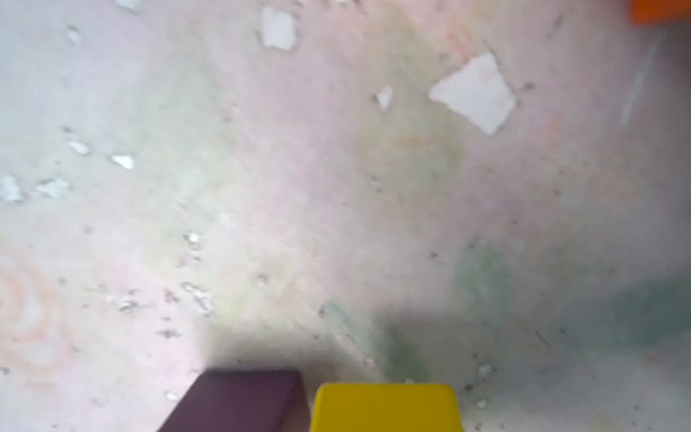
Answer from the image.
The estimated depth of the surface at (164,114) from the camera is 90 mm.
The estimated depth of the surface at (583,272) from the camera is 86 mm.
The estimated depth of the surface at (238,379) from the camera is 102 mm.
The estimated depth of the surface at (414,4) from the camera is 78 mm.
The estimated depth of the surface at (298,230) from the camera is 93 mm.
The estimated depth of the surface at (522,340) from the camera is 92 mm.
